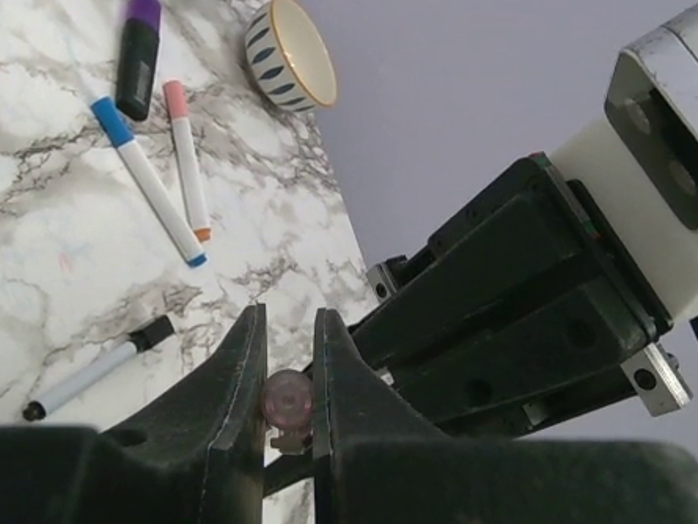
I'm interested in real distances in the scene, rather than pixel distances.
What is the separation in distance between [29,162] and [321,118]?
0.453 m

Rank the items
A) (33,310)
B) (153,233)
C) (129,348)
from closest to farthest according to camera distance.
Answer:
(33,310) < (129,348) < (153,233)

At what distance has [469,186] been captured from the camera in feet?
2.238

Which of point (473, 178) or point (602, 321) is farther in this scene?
point (473, 178)

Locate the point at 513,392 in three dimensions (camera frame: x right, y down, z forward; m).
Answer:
(0.045, 0.036, 0.172)

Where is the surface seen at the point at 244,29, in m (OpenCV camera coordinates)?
(-0.103, -0.228, 0.594)

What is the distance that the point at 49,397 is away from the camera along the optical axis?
11.05 inches

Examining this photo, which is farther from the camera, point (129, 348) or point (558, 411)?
point (129, 348)

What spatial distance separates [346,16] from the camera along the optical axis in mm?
709

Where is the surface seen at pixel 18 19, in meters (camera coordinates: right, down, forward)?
(-0.189, -0.138, 0.338)

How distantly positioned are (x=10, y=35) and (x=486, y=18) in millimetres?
484

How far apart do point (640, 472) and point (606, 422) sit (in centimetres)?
70.5

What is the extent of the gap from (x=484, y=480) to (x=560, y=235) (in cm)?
14.3

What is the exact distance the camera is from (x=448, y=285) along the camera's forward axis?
0.585 feet

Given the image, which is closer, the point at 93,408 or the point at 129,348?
the point at 93,408

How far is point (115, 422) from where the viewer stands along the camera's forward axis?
319 millimetres

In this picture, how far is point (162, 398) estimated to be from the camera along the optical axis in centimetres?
9.2

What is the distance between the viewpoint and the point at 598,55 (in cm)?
61.9

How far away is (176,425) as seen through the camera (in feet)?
0.263

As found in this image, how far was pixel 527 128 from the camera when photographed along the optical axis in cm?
65.3

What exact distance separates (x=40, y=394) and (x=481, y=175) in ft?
1.679

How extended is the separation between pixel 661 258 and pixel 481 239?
0.154 ft

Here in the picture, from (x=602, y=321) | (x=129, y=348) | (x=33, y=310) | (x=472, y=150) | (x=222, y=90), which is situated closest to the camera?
(x=602, y=321)
